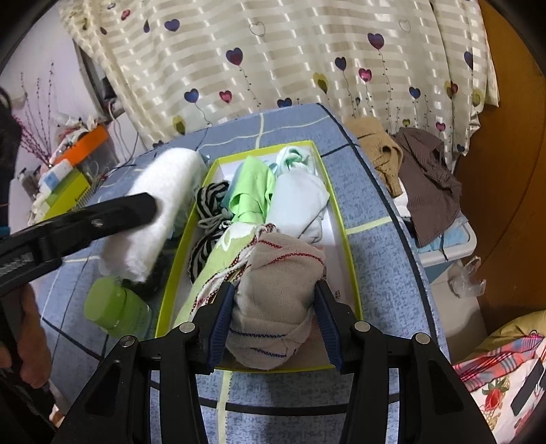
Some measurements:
(1) Camera distance of the spot at pixel [354, 223]? Reply in plain English.
Solution: It's roughly 20.1cm from the lens.
(2) What depth would a depth sensor at the camera report for the spot at pixel [310, 80]? Reply in plain English.
Solution: The spot at pixel [310, 80] sits about 52.4cm away.
(3) For this image, determine the depth of the spot at pixel [169, 300]. Reply in plain English.
Solution: The depth is 16.3cm.
(4) The spot at pixel [286, 391] — depth? Reply in plain English.
Solution: I'd estimate 11.8cm.
(5) What distance separates the spot at pixel [294, 362] from the camera? Reply in plain English.
Solution: About 12.5cm from the camera.
(6) What's the z-distance of the spot at pixel [130, 265] from the camera? Reply in plain English.
Solution: Maybe 9.7cm.
(7) What's the range from the camera to the spot at pixel [398, 126]? Reply in plain English.
Solution: The depth is 62.1cm.
